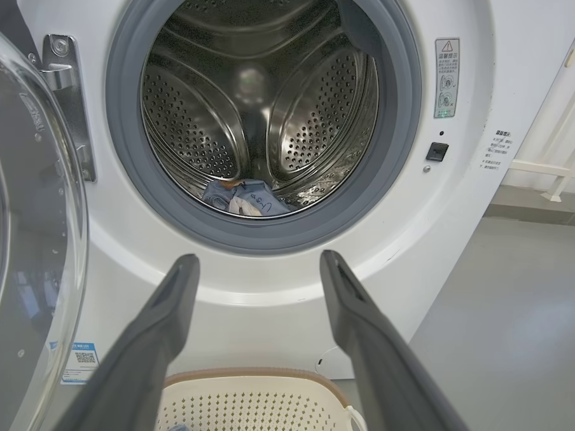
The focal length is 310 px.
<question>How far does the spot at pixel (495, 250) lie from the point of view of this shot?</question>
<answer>approximately 41.9 inches</answer>
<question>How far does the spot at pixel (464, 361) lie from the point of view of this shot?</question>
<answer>approximately 25.8 inches</answer>
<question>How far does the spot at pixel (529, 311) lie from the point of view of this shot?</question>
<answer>approximately 32.5 inches</answer>
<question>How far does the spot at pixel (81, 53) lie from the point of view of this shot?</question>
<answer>approximately 9.7 inches</answer>
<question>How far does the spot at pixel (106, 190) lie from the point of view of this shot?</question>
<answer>approximately 12.5 inches</answer>
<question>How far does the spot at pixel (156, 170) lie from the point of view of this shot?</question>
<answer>approximately 13.3 inches</answer>
